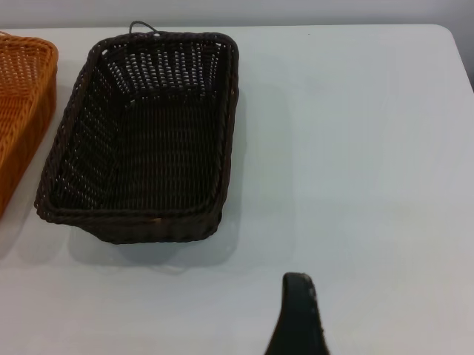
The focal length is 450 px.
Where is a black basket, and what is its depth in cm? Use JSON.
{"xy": [144, 140], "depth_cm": 60.8}
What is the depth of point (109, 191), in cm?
56.2
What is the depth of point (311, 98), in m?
0.648
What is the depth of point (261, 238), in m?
0.526
